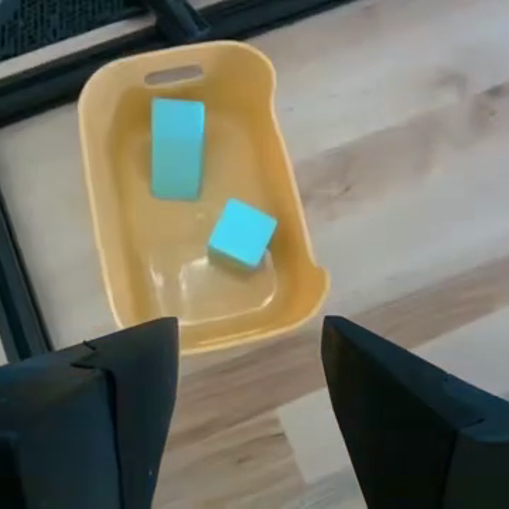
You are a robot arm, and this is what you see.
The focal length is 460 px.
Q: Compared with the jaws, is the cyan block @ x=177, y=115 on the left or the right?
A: left
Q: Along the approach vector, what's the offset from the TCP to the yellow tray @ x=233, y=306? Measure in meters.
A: ~0.147 meters
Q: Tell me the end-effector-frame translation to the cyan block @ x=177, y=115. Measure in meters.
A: 0.028 meters left, then 0.044 meters up, then 0.171 meters forward
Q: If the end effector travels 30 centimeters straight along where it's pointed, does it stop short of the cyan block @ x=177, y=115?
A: no
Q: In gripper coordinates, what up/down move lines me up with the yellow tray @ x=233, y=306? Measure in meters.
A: 0.062 meters down
